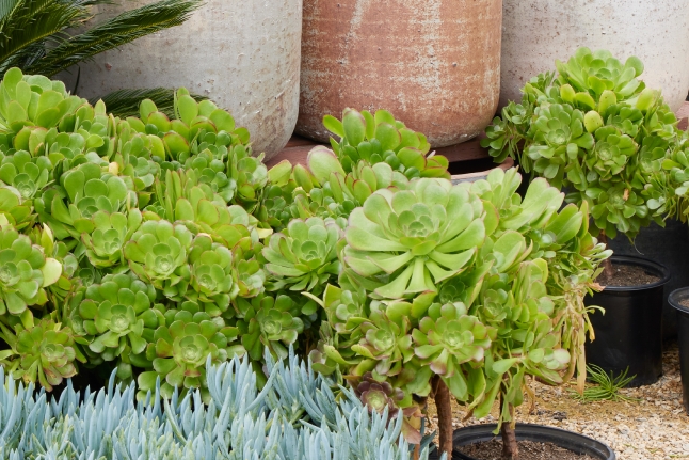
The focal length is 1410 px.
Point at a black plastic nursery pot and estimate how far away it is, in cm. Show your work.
Location: (629, 326)
Opposite edges: (628, 385), (638, 257)
Apparent span = √((638 - 628)² + (385 - 257)²) = 128 px
Physical span ≈ 30.3 cm
Depth = focal length × physical span / apparent span = 1410 × 30.3 / 128 = 333.8 cm
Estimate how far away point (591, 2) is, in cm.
323.5
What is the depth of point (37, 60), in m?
2.50
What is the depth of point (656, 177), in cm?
295.5
